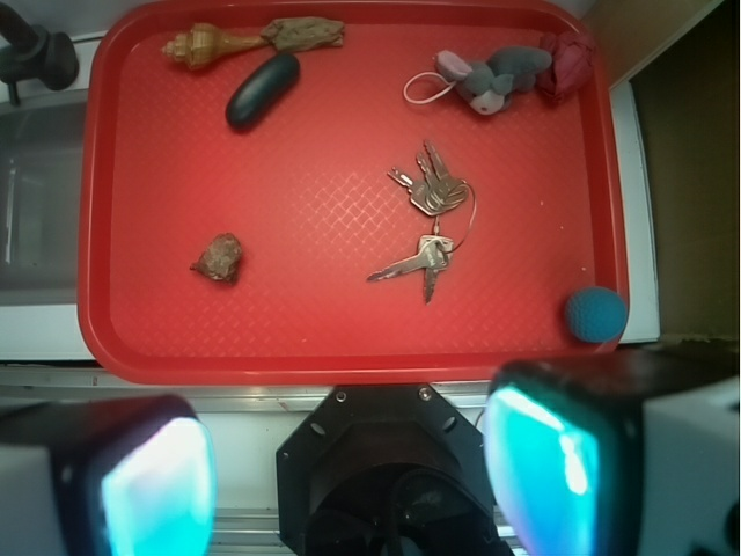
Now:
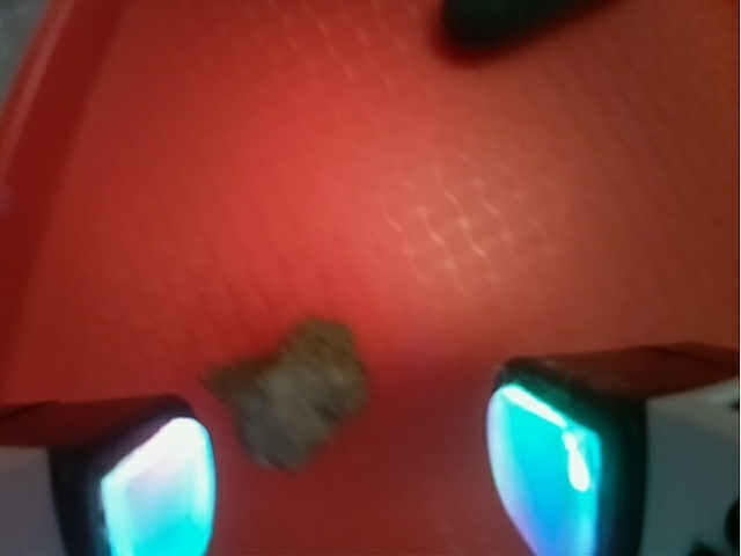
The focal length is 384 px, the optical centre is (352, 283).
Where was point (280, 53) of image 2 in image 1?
[179, 150]
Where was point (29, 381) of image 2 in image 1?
[115, 307]
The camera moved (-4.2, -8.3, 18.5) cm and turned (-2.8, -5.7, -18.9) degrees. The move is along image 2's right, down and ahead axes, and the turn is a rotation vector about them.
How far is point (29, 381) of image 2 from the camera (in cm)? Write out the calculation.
In image 1: (115, 307)
Lens distortion: too large to triangulate
Depth ≈ 11.5 cm
